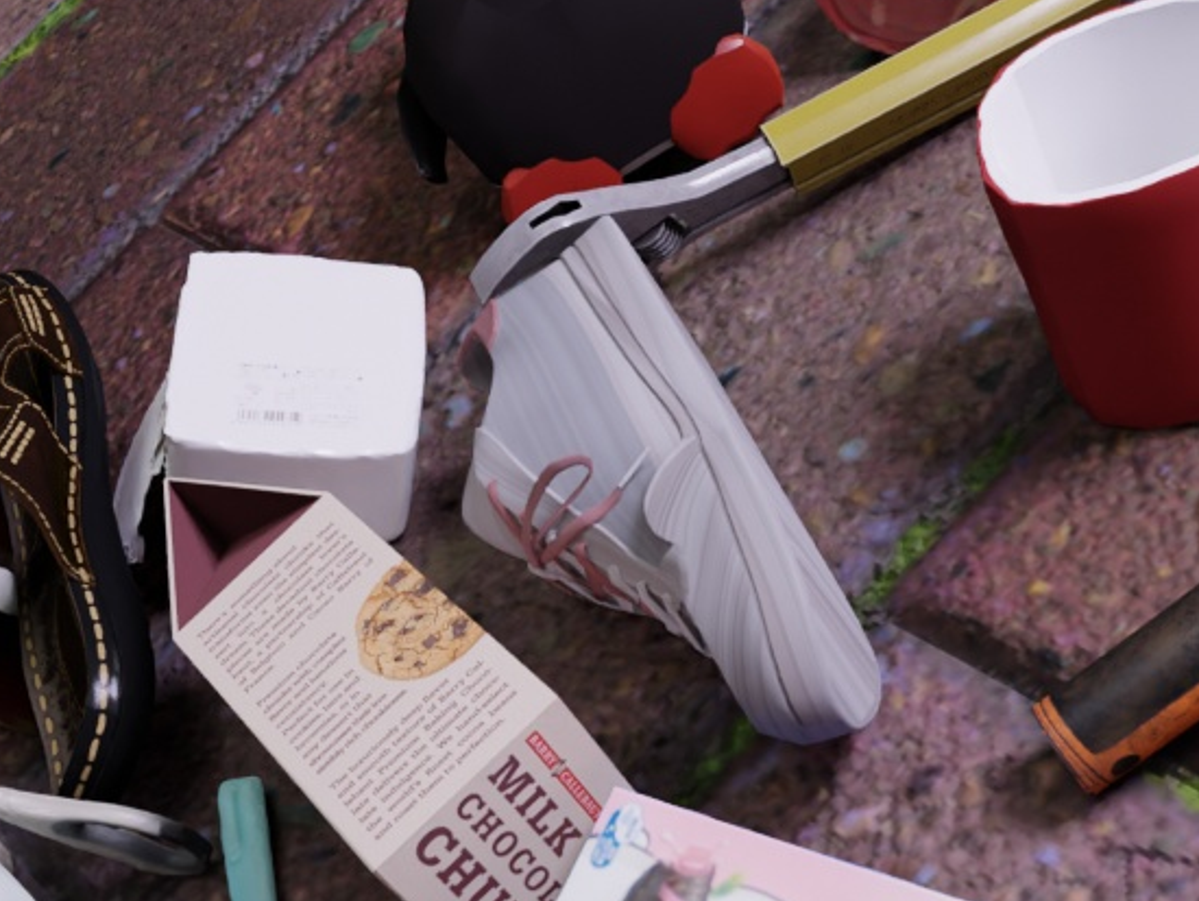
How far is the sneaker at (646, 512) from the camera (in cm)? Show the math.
Edge pixels: (526, 276), (826, 743)
Real size parallel to the image plane: about 17.7 cm
Size in the image = sqrt((826 - 526)^2 + (743 - 276)^2) = 555 px
Focal length: about 2000 px
Distance from the camera = focal length * real size / size in the image = 2000 * 17.7 / 555 = 63.8 cm
